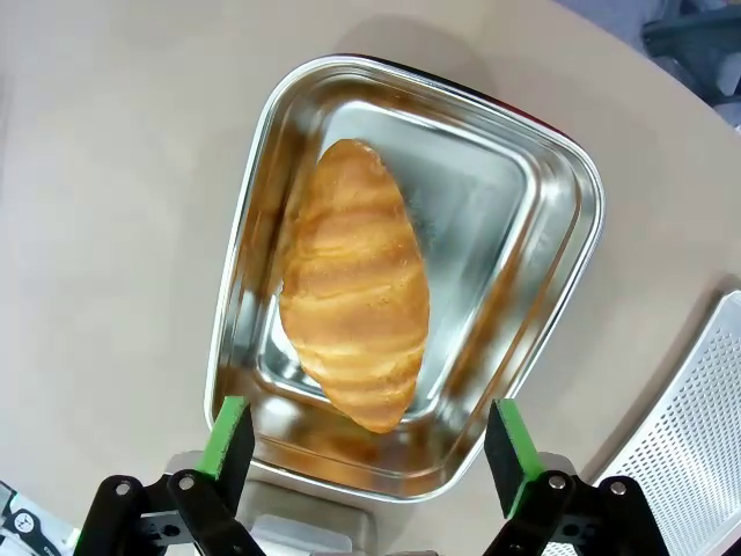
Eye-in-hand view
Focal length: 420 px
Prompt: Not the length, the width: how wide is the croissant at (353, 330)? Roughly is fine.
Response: approx. 0.06 meters

